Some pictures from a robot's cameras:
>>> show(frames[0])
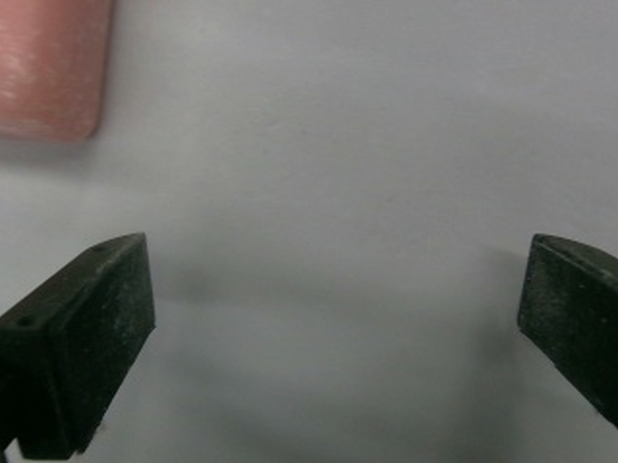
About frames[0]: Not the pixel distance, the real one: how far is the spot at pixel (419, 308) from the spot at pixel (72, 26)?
0.101 m
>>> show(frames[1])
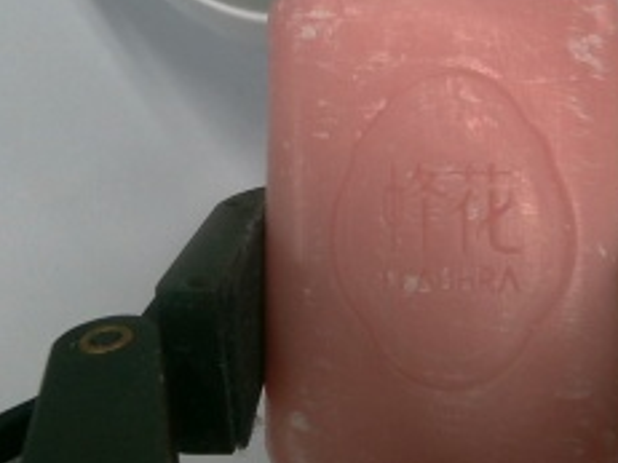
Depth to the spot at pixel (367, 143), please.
0.079 m
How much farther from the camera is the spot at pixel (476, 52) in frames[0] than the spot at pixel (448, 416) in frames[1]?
0.026 m
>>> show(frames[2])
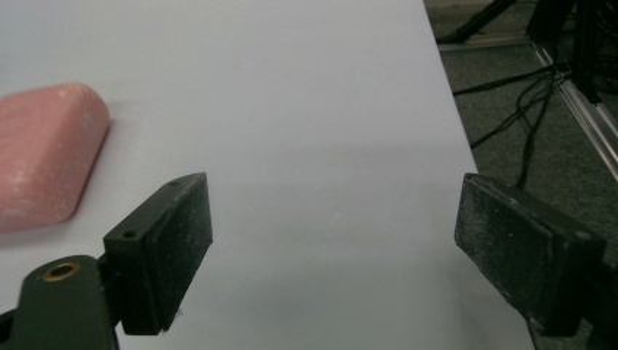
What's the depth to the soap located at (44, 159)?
0.141 m
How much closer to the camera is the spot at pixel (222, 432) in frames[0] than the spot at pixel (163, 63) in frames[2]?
0.119 m
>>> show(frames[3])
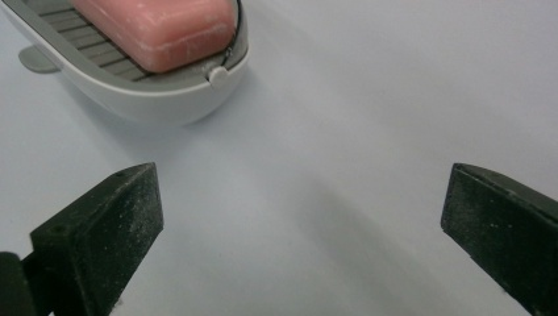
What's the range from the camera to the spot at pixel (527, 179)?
0.144 m
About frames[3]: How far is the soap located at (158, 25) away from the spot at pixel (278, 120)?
0.077 m
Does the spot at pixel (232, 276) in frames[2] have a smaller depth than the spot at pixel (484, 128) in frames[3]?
yep
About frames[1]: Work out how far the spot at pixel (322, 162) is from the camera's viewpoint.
0.081 m
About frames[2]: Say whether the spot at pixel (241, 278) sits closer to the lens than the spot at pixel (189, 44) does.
yep
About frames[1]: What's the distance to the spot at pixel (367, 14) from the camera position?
0.079 m
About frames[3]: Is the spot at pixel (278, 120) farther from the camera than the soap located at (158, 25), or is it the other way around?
the spot at pixel (278, 120)
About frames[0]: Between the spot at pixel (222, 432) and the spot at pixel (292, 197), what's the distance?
0.060 m
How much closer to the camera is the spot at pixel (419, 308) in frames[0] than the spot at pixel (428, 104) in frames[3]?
0.060 m
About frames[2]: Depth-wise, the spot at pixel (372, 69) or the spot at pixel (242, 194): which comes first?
the spot at pixel (242, 194)
